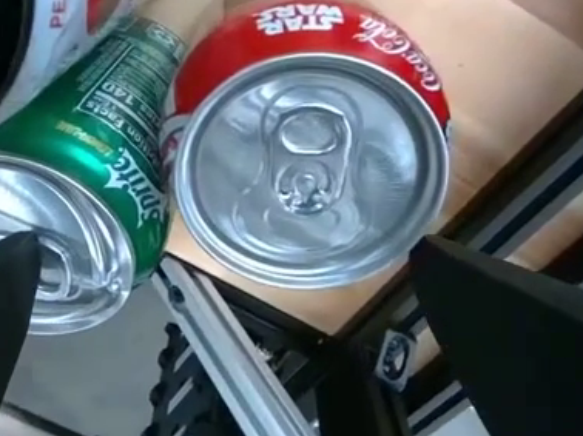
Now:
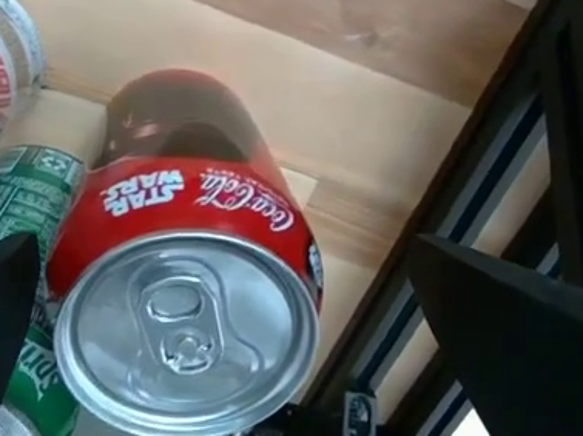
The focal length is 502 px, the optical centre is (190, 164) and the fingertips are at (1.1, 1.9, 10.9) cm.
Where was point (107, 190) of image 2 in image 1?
[260, 12]
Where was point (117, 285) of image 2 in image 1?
[255, 104]
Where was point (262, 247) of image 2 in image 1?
[412, 96]
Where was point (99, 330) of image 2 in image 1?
[221, 148]
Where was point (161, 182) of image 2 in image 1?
[320, 13]
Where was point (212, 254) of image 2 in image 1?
[357, 93]
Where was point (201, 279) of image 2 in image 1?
[343, 114]
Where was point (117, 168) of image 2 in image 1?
out of view
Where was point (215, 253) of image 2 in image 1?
[361, 93]
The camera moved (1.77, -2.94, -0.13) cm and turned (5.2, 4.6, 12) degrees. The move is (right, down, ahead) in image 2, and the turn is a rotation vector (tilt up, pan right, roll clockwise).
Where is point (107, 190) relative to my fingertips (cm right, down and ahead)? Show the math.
Same point in image 1: (260, 12)
Lens distortion: small
With the camera's turn undone = (260, 12) rotated by (-5.2, -4.6, -12) degrees = (191, 54)
Shift in y = 54 - 190 = -136 px
Pixels from centre = 54 - 164 = -110 px
Depth = (focal length * move down - pixels from centre * move ahead) / shift = (502 * (-2.94) - (-110) * (-0.13)) / (-136) = (-1475.88 - 14.3) / (-136) = -1490.18 / (-136) = 11.0 cm
Right of the camera = (x - centre x) * depth / focal length = (107 - 190) * 11.0 / 502 = -1.8 cm
Down from the camera = (y - centre y) * depth / focal length = (190 - 164) * 11.0 / 502 = 0.6 cm
From the fingertips = (right, down, depth) - fingertips = (-1.8, 0.6, 11.0) - (1.1, 1.9, 10.9) = (-2.9, -1.3, 0.1) cm
Between the fingers? maybe
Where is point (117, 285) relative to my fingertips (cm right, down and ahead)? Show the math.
Same point in image 1: (255, 104)
Lens distortion: small
With the camera's turn undone = (255, 104) rotated by (-5.2, -4.6, -12) degrees = (205, 142)
Shift in y = 142 - 285 = -143 px
Pixels from centre = 142 - 164 = -22 px
Depth = (focal length * move down - pixels from centre * move ahead) / shift = (502 * (-2.94) - (-22) * (-0.13)) / (-143) = (-1475.88 - 2.86) / (-143) = -1478.74 / (-143) = 10.3 cm
Right of the camera = (x - centre x) * depth / focal length = (117 - 190) * 10.3 / 502 = -1.5 cm
Down from the camera = (y - centre y) * depth / focal length = (285 - 164) * 10.3 / 502 = 2.5 cm
From the fingertips = (right, down, depth) - fingertips = (-1.5, 2.5, 10.3) - (1.1, 1.9, 10.9) = (-2.6, 0.6, -0.6) cm
Between the fingers? maybe
